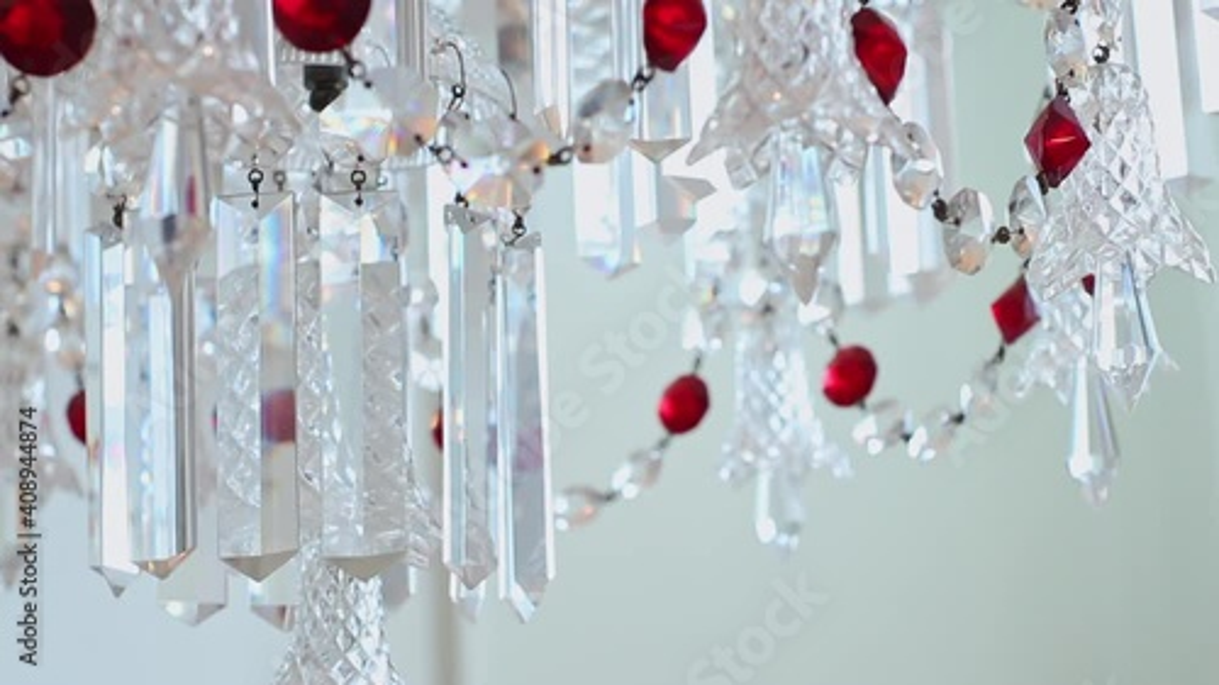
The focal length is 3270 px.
Does the faceted crystal prism at <254, 383> sit beyond the 110 cm mark from the camera?
No
Depth of the crystal strand at <525, 430> from the viewer? Measure in cm. Answer in a sentence.
The camera is 84.4 cm from the crystal strand at <525, 430>.
What distance is the red glass bead at <1056, 142> from the camera at? Measure in cm. Answer in a sentence.
It's 84.8 cm away.
The red teardrop ornament at <881, 52> is how far from the camera? Measure in cm. Tell me briefly.
81.3 cm or so.
